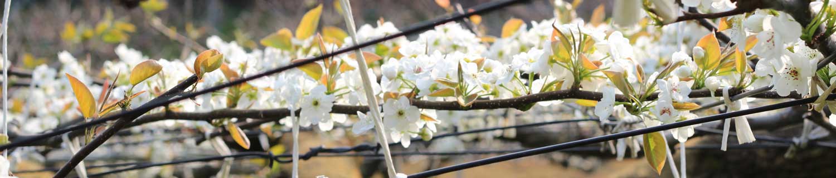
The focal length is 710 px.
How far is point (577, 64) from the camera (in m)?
0.76
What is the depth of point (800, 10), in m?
0.59
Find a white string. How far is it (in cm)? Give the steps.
Pixel: (725, 120)
Edge pixels: (724, 149), (727, 86)
Span in the image = sqrt((727 - 724)^2 + (149 - 86)^2) = 63 px
Actual span ≈ 6.5 cm
Depth = focal length * actual span / span in the image = 710 * 6.5 / 63 = 73.3 cm
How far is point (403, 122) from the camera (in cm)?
84.5
